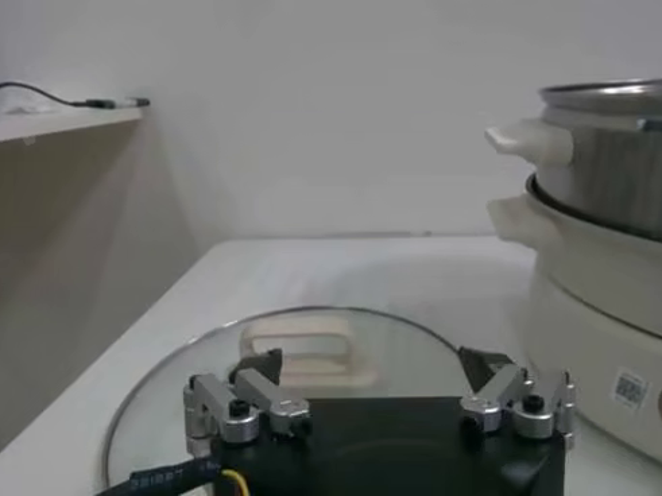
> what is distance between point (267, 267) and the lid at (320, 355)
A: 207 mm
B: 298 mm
B
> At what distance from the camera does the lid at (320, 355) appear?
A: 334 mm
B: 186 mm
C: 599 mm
A
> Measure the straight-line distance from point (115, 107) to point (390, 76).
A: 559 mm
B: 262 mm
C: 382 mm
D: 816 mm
C
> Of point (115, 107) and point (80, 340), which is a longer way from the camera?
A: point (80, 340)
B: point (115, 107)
A
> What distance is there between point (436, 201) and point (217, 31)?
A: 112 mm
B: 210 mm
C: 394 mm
C
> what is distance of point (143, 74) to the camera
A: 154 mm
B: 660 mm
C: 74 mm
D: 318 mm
B
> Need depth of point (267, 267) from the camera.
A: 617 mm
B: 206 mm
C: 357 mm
A
